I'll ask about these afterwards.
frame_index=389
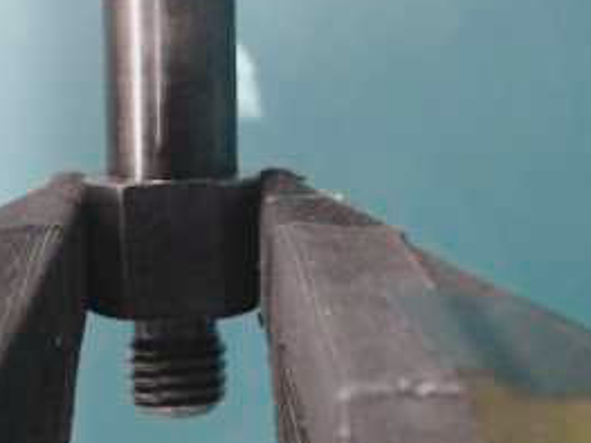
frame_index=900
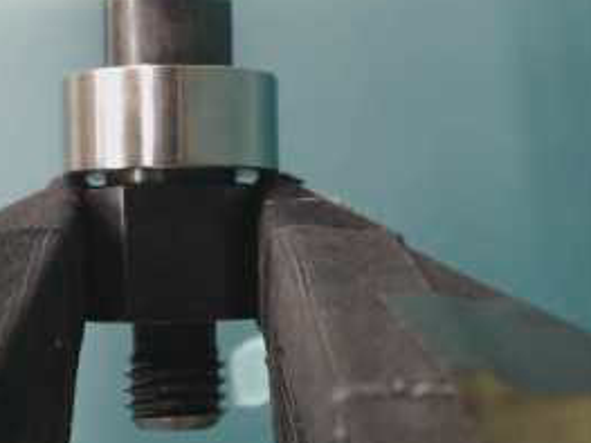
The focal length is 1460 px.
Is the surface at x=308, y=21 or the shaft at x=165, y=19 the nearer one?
shaft at x=165, y=19
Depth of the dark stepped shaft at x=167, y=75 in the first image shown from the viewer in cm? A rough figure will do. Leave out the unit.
16
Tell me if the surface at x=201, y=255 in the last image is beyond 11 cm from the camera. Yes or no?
yes
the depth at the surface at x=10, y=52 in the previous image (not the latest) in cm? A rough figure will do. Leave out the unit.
24
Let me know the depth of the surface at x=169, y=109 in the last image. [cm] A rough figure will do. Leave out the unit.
15
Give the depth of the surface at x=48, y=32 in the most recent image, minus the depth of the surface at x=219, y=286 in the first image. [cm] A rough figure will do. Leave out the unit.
16
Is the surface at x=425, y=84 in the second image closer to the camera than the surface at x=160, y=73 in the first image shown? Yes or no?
no
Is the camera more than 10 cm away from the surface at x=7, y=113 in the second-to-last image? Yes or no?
yes
